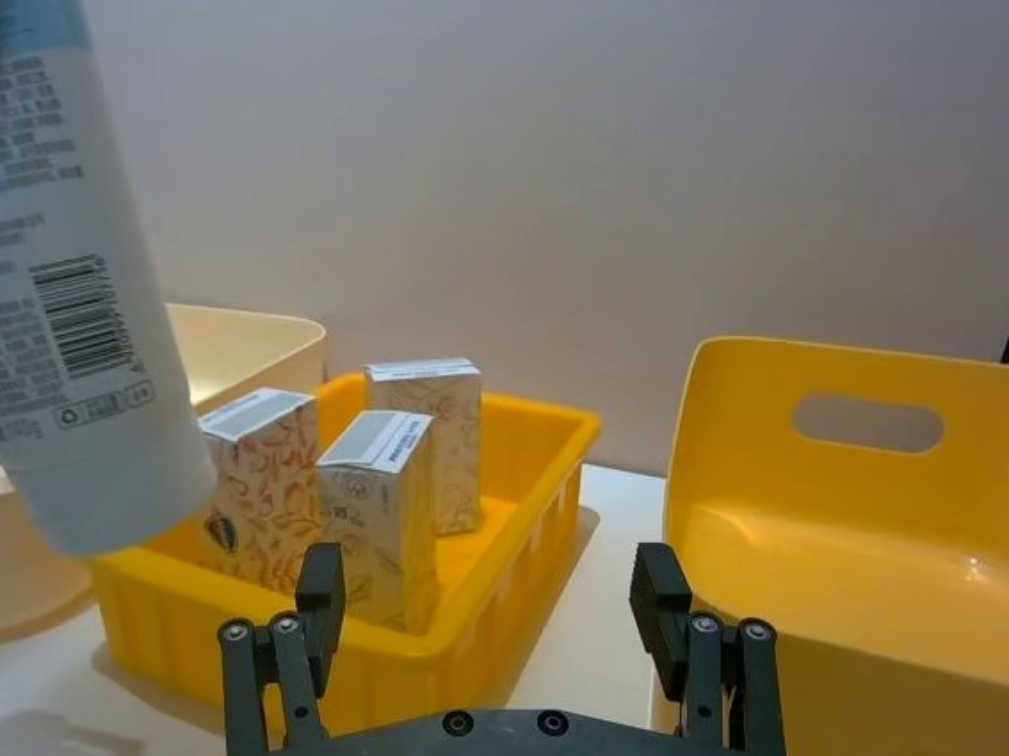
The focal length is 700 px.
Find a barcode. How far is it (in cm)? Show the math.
Pixel: (75, 292)
Edges: (64, 260), (102, 371)
Apparent span = √((102 − 64)² + (371 − 260)²) = 117 px
Physical span ≈ 2.6 cm
Depth = focal length × physical span / apparent span = 700 × 2.6 / 117 = 15.6 cm
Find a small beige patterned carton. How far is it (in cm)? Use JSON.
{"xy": [442, 386], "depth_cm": 38.4}
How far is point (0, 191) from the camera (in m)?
0.144
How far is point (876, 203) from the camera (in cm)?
40.1
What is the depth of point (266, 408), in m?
0.332
